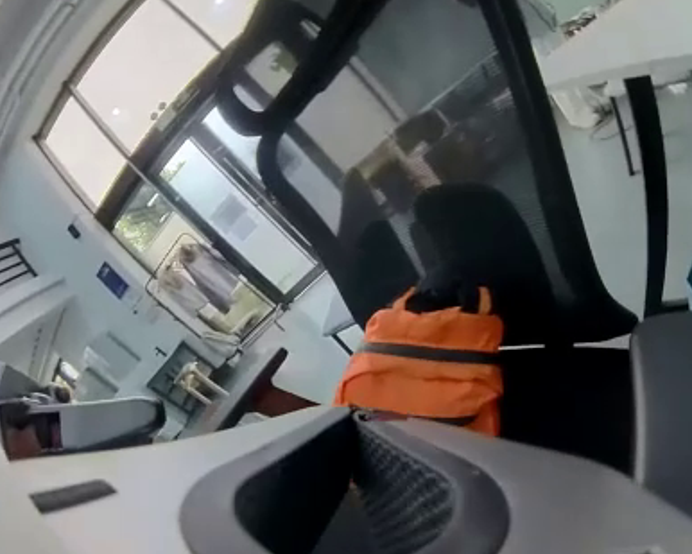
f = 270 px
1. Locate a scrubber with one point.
scrubber not found
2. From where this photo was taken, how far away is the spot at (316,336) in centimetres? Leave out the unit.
238
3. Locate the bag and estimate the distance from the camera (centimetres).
(431,357), 30 centimeters
